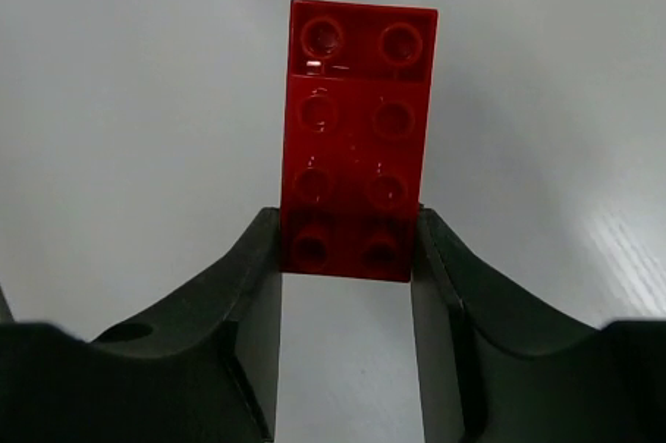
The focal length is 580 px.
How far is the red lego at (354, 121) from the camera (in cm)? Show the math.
True span ≈ 6.1 cm
Edges: (343, 275), (364, 5)
Span in the image = √((364 - 343)² + (275 - 5)²) = 271 px
Distance from the camera = focal length × true span / span in the image = 580 × 6.1 / 271 = 13.1 cm
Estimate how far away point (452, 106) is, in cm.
29.7
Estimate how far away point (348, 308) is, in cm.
30.6
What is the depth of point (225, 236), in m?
0.332
